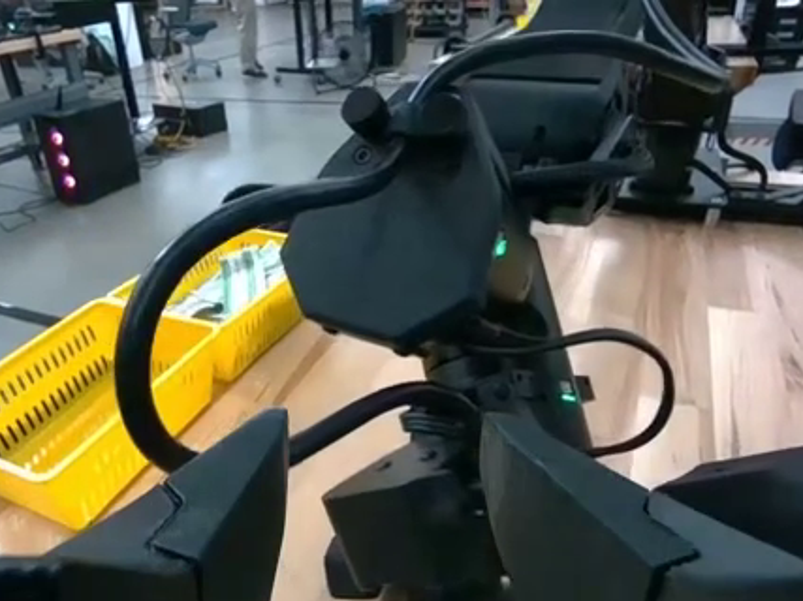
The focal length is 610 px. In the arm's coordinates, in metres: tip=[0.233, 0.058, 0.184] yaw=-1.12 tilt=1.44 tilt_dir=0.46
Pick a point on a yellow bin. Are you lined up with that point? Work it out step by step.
Yellow bin: pixel (25, 429)
Spot straight below the gripper: below the image
Offset right in the image ≈ -0.224 m
Offset up in the image ≈ 0.240 m
Image right, in the arm's axes = (cos(yaw), sin(yaw)) = (cos(-1.12), sin(-1.12)) = (0.436, -0.900)
Image up, in the arm's axes = (-sin(yaw), cos(yaw)) = (0.900, 0.436)
Move = offset right × image right + offset up × image up = -0.224 × (0.436, -0.900) + 0.240 × (0.900, 0.436) = (0.118, 0.306) m
Goal = tip + move = (0.233, 0.058) + (0.118, 0.306) = (0.351, 0.364) m
Length of the move = √(0.118² + 0.306²) = 0.328 m
Lined up (within 0.02 m)? 0.328 ≥ 0.02, so no
